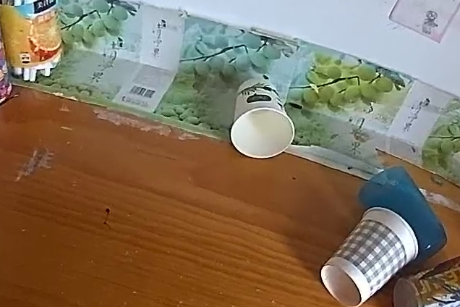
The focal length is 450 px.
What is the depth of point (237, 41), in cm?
54.9
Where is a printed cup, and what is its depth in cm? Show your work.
Pixel: (382, 243)
Edge pixels: (348, 235), (388, 280)
Span in pixels = sqrt((388 - 348)^2 + (280 - 235)^2) = 60 px
Physical span ≈ 5.8 cm
Depth = focal length * physical span / span in pixels = 450 * 5.8 / 60 = 43.5 cm
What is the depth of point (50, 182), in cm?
47.2
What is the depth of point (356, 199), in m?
0.52
